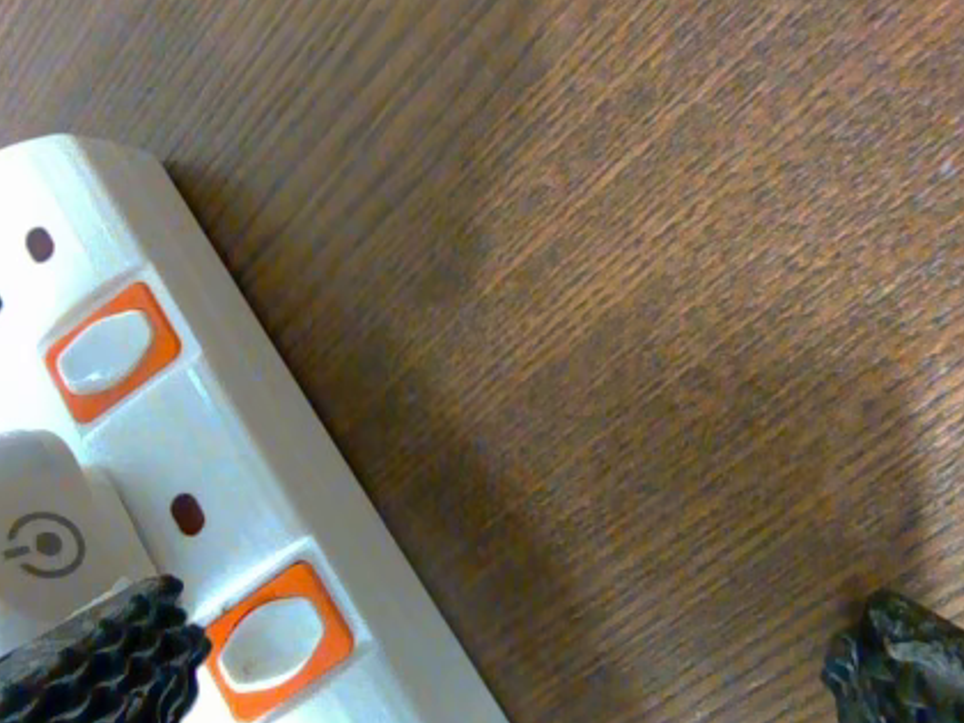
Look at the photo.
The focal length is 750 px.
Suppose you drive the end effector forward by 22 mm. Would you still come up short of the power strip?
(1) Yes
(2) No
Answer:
(1)
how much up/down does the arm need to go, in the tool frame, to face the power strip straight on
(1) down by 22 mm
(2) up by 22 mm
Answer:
(2)
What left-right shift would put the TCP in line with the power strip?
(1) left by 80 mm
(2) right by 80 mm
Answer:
(1)
